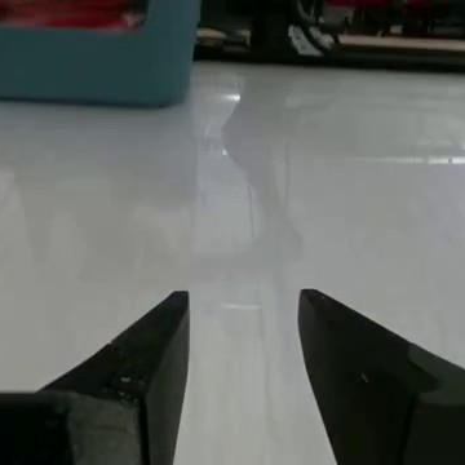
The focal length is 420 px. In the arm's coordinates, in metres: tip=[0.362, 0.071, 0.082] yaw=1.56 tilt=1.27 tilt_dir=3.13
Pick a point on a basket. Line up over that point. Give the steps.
Basket: at (72, 58)
Spot straight below the gripper: (231, 459)
Offset right in the image ≈ -0.127 m
Offset up in the image ≈ 0.321 m
Image right, in the arm's axes = (cos(yaw), sin(yaw)) = (cos(1.56), sin(1.56)) = (0.011, 1.000)
Image up, in the arm's axes = (-sin(yaw), cos(yaw)) = (-1.000, 0.011)
Move = offset right × image right + offset up × image up = -0.127 × (0.011, 1.000) + 0.321 × (-1.000, 0.011) = (-0.322, -0.123) m
New position = tip + move = (0.362, 0.071) + (-0.322, -0.123) = (0.040, -0.052) m
Length of the move = √((-0.322)² + (-0.123)²) = 0.345 m
Lined up before moving (within 0.02 m)? 0.345 ≥ 0.02, so no
